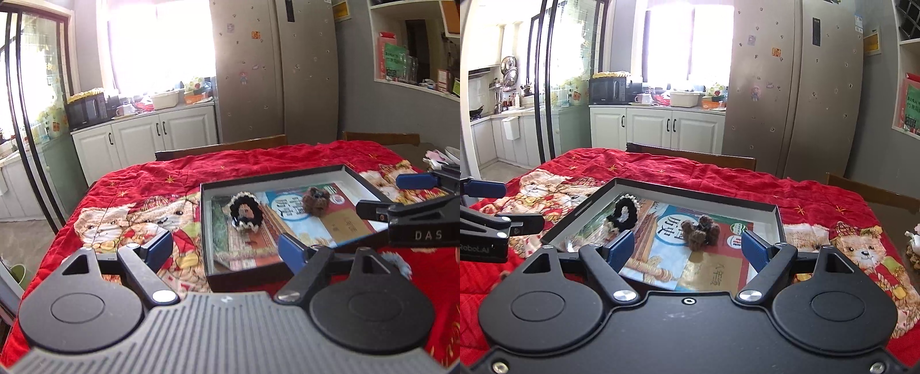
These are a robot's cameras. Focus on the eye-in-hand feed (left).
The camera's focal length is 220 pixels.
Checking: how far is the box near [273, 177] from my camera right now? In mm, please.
417 mm
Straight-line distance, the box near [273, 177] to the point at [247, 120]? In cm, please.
105.1 cm
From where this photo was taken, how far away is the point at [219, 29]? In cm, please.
108.3 cm
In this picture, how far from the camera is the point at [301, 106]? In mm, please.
1371 mm
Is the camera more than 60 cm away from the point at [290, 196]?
no
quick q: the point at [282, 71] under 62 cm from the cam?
no
